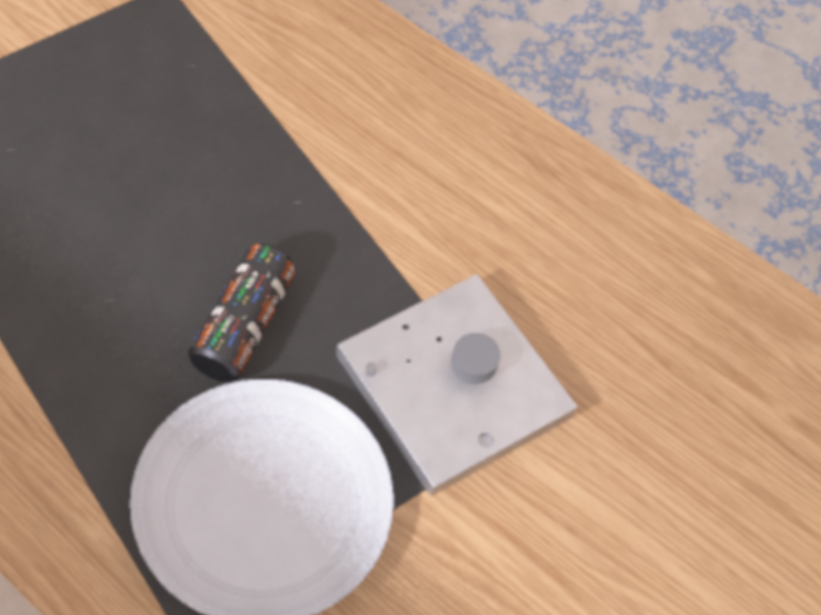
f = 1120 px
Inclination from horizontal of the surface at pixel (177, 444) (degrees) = 27 deg
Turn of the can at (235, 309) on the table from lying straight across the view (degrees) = 68 deg
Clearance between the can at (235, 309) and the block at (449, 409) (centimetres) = 6.9 centimetres
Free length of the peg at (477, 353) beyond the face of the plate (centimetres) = 2.0 centimetres
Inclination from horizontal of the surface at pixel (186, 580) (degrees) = 28 deg
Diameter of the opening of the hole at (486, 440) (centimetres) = 1.5 centimetres
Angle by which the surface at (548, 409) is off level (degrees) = 1 deg
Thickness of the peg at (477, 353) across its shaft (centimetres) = 4.4 centimetres
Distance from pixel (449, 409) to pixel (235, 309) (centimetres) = 21.9 centimetres
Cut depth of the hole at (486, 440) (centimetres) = 0.6 centimetres
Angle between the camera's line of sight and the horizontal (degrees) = 59 deg
